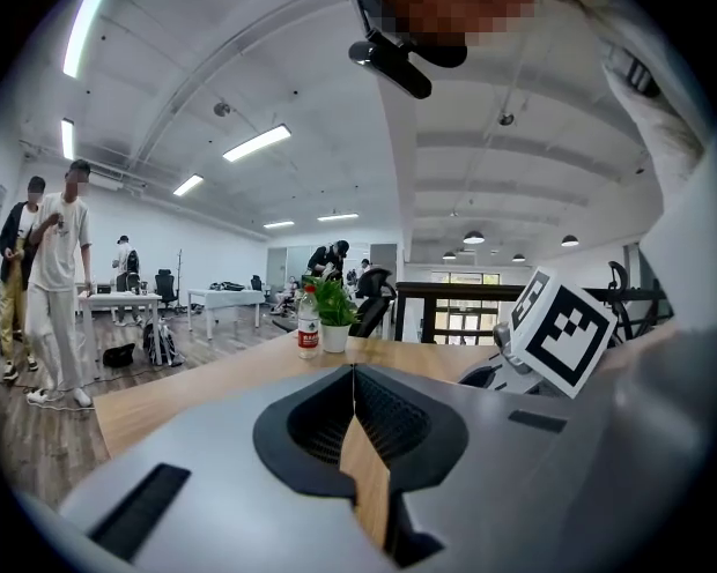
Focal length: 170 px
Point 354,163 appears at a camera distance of 11.1 ft.
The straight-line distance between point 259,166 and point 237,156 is 5.7 ft.
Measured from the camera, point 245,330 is 10.1 ft away.
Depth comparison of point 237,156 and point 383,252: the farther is point 383,252.
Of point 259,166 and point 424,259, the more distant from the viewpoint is point 424,259.
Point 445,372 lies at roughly 1.4 ft from the camera.
